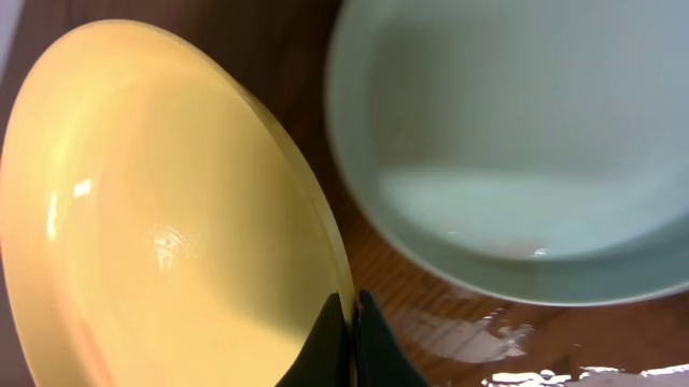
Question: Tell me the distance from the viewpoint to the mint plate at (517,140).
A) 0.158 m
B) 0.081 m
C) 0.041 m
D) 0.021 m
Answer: A

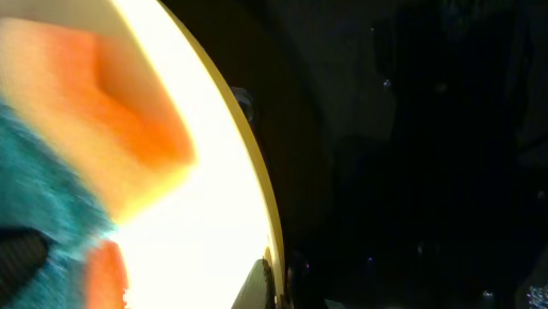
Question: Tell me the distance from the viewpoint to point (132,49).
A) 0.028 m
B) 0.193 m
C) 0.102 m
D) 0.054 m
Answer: C

